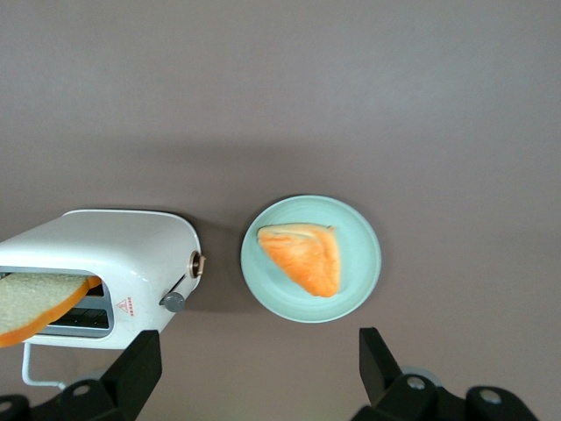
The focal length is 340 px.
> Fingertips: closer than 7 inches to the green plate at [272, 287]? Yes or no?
no
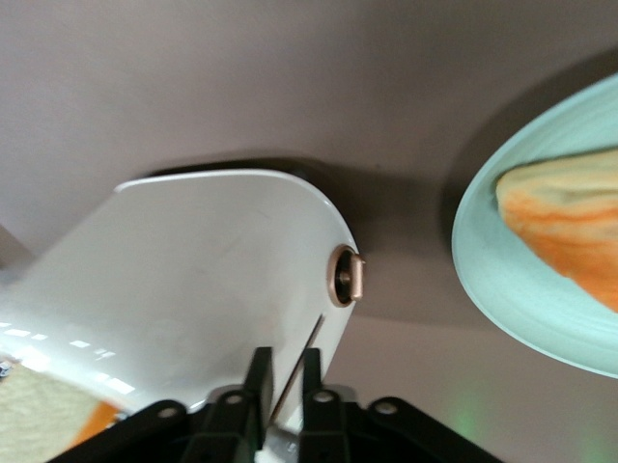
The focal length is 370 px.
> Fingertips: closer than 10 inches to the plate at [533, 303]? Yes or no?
yes
